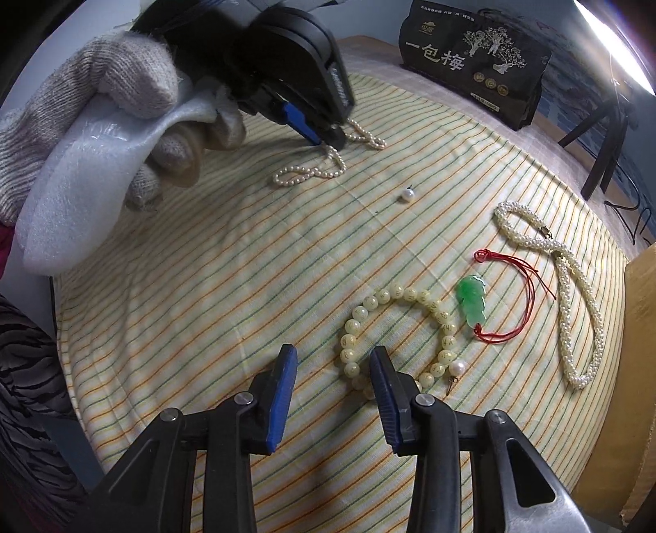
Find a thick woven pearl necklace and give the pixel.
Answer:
(574,287)

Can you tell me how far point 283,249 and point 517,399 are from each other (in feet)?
0.54

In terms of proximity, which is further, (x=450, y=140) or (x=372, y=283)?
(x=450, y=140)

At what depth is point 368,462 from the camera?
0.10m

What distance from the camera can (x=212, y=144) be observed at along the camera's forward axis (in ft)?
0.33

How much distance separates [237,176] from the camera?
17.6 cm

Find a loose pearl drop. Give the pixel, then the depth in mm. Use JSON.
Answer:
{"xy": [406, 194], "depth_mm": 159}

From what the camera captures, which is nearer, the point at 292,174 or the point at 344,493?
the point at 344,493

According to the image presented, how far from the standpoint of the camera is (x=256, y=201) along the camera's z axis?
0.16 m

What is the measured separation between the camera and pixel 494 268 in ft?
0.44

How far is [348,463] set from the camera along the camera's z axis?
99 mm

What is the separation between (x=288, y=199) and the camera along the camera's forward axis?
0.535ft

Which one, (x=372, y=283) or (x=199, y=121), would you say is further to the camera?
(x=372, y=283)

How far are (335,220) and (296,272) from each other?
42 mm

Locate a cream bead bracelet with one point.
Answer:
(393, 295)

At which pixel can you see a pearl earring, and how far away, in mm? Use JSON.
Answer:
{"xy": [457, 367], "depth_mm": 112}

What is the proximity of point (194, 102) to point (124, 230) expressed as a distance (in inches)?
6.07

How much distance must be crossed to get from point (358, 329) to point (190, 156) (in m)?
0.12

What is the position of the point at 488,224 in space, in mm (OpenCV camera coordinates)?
(113, -43, 150)

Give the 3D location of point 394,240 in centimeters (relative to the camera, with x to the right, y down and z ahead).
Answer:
(3.8, -2.7, 14.7)

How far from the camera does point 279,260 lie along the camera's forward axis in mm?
145
